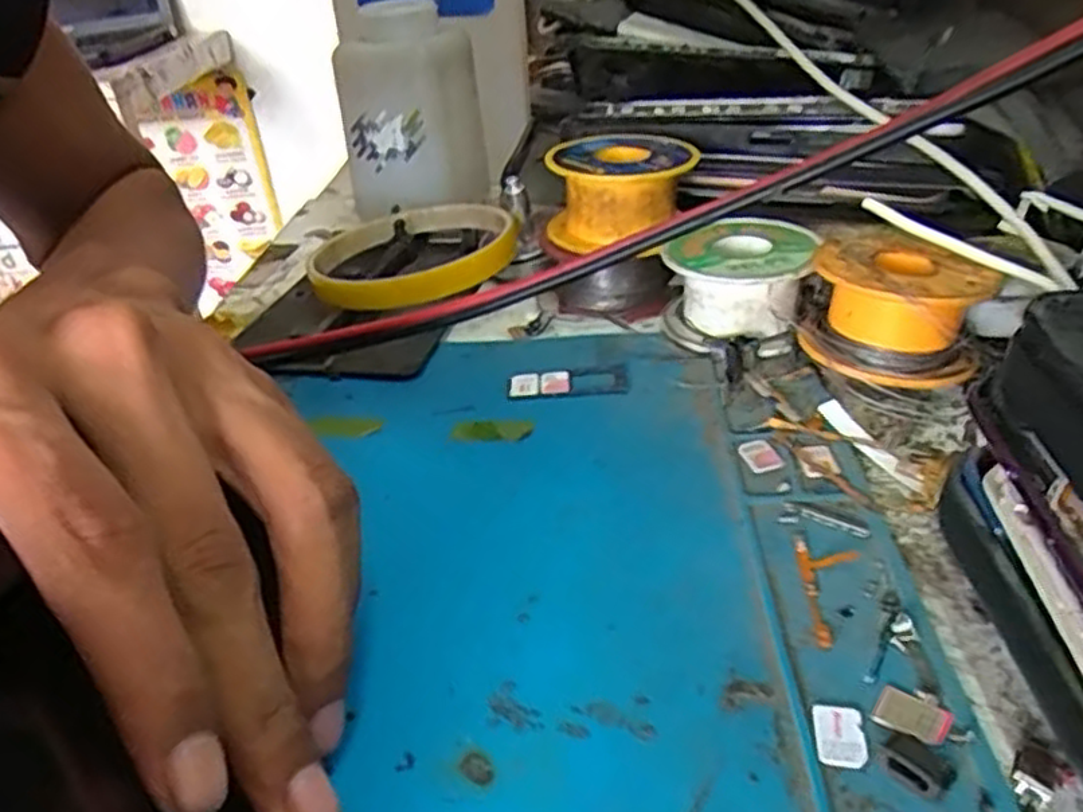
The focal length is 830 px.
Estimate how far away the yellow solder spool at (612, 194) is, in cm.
30.5
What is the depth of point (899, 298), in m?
0.241
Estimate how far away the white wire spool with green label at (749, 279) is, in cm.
28.6
